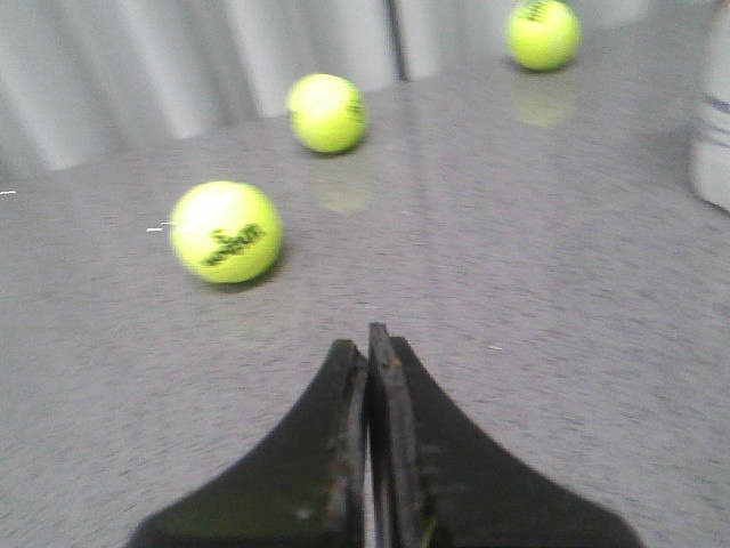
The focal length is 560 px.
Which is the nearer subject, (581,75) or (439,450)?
(439,450)

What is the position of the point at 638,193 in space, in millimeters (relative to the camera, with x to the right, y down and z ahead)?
(186, -38, 385)

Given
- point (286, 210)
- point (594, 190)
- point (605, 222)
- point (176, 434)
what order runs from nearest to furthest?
1. point (176, 434)
2. point (605, 222)
3. point (594, 190)
4. point (286, 210)

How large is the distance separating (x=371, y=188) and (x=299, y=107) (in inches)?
4.03

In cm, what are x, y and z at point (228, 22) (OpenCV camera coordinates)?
(-14.0, -23.0, 57.3)

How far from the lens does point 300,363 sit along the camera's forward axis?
322 millimetres

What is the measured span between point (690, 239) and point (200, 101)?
0.494 metres

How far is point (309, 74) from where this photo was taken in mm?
628

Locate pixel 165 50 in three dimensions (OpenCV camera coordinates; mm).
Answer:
(-205, -202, 576)

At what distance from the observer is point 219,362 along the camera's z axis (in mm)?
336

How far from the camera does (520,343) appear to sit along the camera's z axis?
11.88 inches

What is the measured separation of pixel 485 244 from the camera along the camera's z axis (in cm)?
37.6

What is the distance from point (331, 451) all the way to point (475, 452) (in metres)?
0.019

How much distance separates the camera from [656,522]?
8.50 inches

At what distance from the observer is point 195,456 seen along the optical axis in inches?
11.19

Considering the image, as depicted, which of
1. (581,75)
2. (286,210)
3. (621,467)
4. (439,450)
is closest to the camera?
(439,450)

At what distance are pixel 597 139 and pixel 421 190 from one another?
0.148 m

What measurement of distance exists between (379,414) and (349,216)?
1.130 ft

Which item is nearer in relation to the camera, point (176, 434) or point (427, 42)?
point (176, 434)

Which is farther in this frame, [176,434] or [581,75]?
[581,75]

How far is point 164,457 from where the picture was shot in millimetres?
288

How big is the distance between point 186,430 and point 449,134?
13.73 inches

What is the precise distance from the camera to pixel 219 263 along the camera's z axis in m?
0.364
